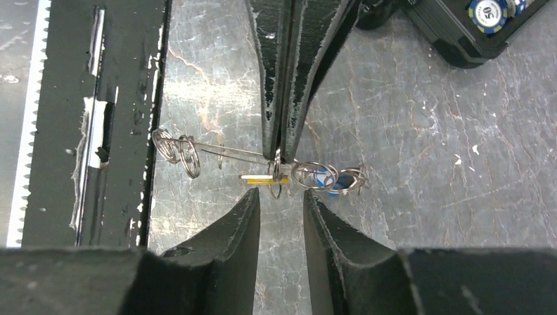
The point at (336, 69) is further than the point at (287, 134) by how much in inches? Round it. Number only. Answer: 9
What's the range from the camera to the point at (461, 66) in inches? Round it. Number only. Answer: 12
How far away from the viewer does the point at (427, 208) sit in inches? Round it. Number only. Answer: 13
